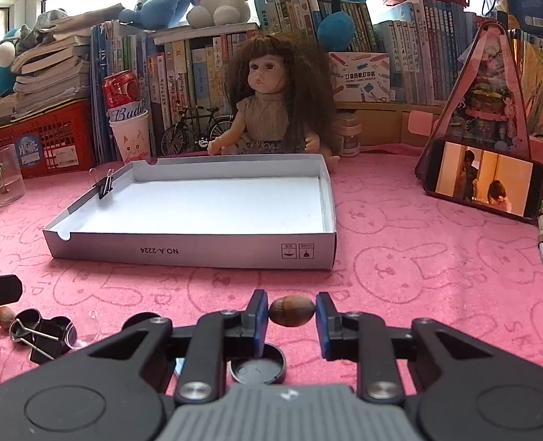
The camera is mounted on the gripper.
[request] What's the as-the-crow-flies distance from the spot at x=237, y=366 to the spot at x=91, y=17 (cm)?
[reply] 71.1 cm
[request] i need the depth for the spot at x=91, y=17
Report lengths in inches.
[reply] 19.9 in
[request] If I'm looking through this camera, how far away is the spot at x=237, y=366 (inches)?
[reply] 7.2 in
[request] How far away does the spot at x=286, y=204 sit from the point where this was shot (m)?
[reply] 0.387 m
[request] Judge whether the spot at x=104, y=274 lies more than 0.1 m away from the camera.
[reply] yes
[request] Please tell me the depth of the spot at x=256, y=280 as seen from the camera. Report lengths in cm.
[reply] 26.5 cm
